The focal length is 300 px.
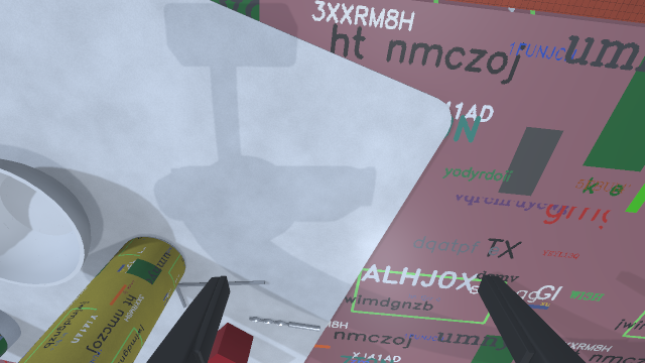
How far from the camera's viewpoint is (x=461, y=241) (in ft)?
0.814

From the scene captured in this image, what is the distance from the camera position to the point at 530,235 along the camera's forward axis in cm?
24.3

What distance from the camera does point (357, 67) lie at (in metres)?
0.184

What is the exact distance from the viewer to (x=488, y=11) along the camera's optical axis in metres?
0.170

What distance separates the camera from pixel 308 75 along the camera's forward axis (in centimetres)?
18.7

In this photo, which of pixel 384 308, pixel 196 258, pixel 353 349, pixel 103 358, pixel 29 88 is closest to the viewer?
pixel 103 358

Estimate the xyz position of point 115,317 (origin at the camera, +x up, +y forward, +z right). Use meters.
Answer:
(-0.083, 0.187, -0.127)

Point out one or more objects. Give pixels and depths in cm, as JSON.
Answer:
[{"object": "hex key", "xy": [203, 283], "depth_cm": 27.3}, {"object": "can", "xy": [114, 308], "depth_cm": 19.0}, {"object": "cube", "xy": [231, 345], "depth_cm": 28.7}, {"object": "bowl", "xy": [39, 228], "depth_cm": 24.5}]

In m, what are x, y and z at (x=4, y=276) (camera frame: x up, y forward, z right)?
(-0.072, 0.230, -0.240)

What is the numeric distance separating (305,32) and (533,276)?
271mm

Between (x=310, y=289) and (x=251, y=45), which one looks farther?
(x=310, y=289)

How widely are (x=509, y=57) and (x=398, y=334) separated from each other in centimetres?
26.1

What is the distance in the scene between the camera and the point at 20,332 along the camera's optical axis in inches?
12.45

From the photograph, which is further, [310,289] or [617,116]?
[310,289]

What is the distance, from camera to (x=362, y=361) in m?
0.330

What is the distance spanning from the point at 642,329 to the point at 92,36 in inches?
20.12

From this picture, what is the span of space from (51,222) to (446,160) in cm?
30.7

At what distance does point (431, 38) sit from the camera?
0.177 meters
